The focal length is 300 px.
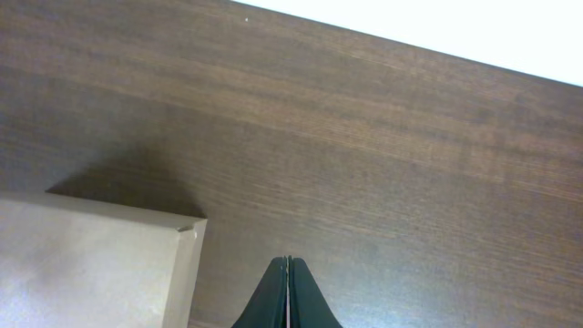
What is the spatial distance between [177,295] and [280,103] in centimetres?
23.1

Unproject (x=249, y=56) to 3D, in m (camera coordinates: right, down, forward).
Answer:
(-0.049, -0.130, 0.362)

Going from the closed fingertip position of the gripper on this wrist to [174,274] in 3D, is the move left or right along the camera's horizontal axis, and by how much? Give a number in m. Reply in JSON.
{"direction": "left", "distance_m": 0.093}

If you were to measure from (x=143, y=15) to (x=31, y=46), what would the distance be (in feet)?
0.451

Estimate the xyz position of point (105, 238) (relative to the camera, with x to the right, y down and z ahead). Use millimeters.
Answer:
(-145, 59, 231)

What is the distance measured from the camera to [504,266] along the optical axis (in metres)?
0.347

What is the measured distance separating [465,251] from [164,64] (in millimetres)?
426

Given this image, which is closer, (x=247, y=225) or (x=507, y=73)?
(x=247, y=225)

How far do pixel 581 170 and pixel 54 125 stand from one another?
642mm

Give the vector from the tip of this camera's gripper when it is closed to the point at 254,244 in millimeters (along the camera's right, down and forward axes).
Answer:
(-39, 59, 244)

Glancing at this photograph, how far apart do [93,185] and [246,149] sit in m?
0.181

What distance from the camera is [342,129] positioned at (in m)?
0.357

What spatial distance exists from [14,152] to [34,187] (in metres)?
0.048

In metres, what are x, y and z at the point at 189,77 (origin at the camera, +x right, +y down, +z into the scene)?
(-0.120, -0.103, 0.357)

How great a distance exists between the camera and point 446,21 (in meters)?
0.324

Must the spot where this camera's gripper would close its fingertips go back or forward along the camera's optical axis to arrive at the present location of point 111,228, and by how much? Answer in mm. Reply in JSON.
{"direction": "forward", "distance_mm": 137}

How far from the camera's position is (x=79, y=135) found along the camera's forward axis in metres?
0.345

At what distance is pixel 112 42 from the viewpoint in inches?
14.09

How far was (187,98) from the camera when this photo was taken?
354mm

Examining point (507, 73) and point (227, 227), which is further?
point (507, 73)

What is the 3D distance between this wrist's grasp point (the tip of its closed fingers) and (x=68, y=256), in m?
0.220

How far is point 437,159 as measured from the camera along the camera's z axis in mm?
358

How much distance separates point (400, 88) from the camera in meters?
0.366

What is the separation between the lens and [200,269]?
0.334 m
